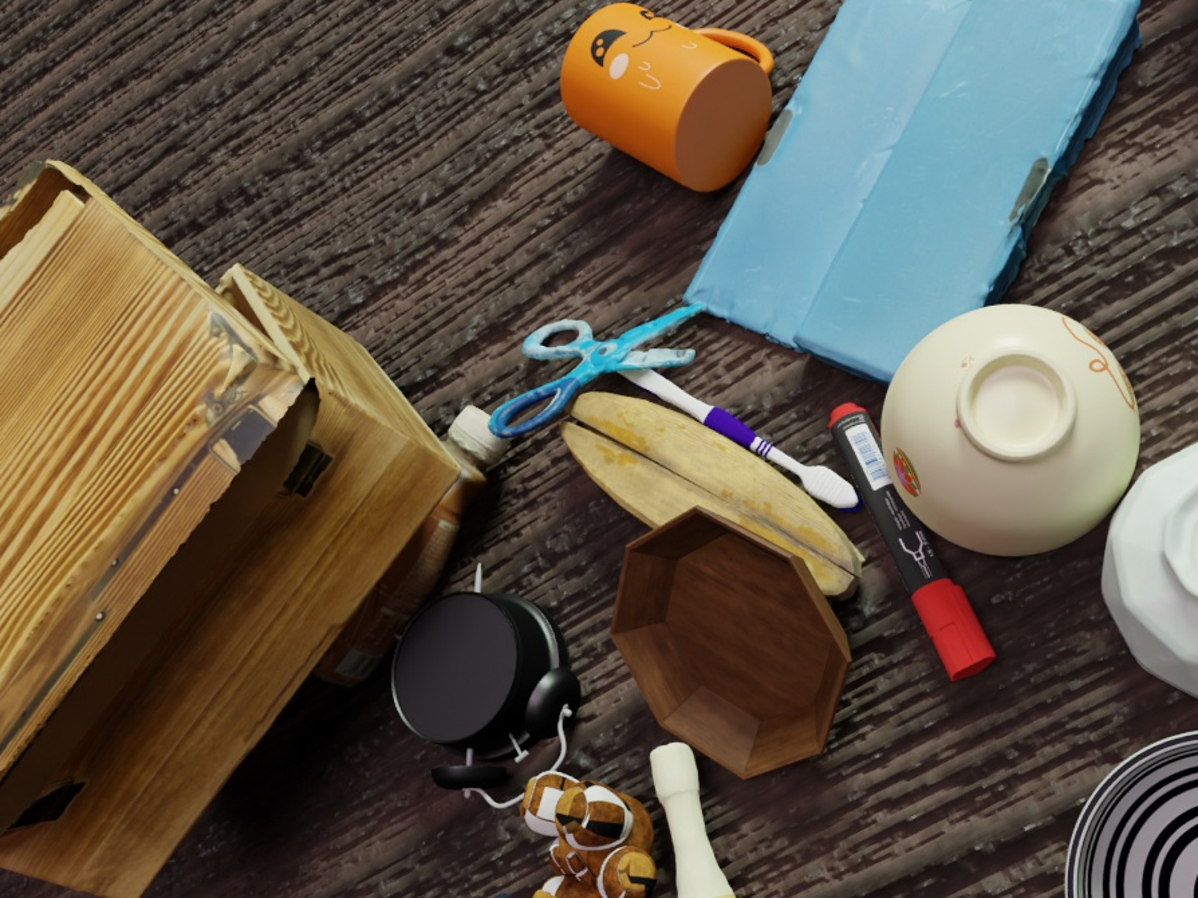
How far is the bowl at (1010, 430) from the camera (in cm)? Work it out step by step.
Opposite edges: (880, 429), (1140, 429)
Real size across the line of sight ≈ 11.4 cm
Apparent size = 1140 - 880 = 260 px
Focal length ≈ 1230 px
Distance = focal length · real size / apparent size = 1230 · 11.4 / 260 = 53.9 cm
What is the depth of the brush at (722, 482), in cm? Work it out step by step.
Opposite edges: (562, 424), (859, 584)
Real size across the line of sight ≈ 17.2 cm
Apparent size = √((859 - 562)² + (584 - 424)²) = 337 px
Distance = focal length · real size / apparent size = 1230 · 17.2 / 337 = 62.8 cm
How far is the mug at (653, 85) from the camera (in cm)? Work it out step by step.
Opposite edges: (570, 40), (764, 136)
Real size across the line of sight ≈ 12.5 cm
Apparent size = √((764 - 570)² + (136 - 40)²) = 216 px
Distance = focal length · real size / apparent size = 1230 · 12.5 / 216 = 71.2 cm
